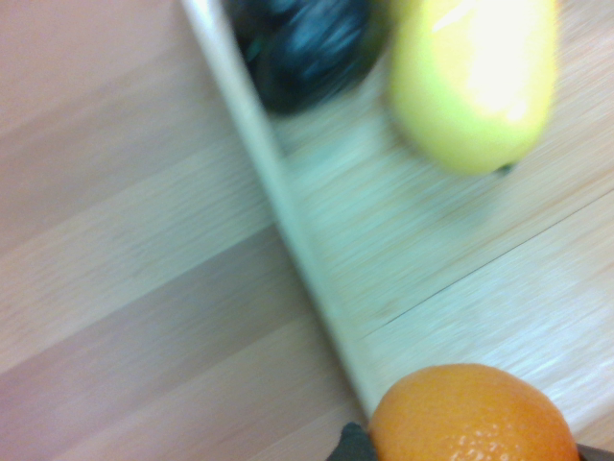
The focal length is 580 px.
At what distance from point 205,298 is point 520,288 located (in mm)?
151

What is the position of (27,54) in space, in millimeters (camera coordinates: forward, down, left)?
(267, -78, 128)

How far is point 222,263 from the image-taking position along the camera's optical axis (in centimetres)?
27.3

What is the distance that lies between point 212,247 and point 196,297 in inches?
0.96

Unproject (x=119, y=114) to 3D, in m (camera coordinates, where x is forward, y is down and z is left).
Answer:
(0.271, -0.051, 0.087)

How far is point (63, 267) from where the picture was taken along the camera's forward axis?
266 millimetres

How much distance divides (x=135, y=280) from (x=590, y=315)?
218mm

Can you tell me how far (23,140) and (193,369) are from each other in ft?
0.425

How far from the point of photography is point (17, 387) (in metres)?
0.262

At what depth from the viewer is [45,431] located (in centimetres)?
26.3

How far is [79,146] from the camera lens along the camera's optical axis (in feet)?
0.880

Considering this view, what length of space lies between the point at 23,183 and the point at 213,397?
0.130 metres

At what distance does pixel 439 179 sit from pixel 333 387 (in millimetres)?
112

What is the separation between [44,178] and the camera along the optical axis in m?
0.266

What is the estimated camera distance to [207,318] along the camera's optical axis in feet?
0.891

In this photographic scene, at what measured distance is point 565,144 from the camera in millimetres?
287

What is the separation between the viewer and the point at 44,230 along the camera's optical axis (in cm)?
26.5

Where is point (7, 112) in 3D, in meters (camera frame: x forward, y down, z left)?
(0.265, -0.051, 0.136)
